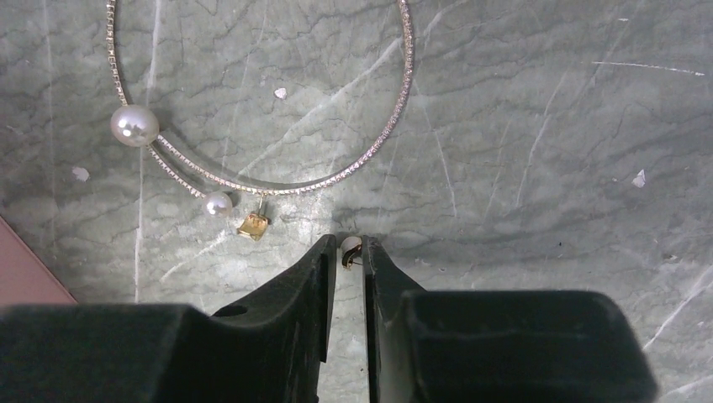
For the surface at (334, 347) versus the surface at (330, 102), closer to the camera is the surface at (330, 102).
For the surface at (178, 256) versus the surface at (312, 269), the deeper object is the surface at (178, 256).
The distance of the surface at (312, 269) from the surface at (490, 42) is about ninety-three millimetres.
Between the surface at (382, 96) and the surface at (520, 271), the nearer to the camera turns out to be the surface at (382, 96).
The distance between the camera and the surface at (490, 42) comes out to one hundred nineteen millimetres.
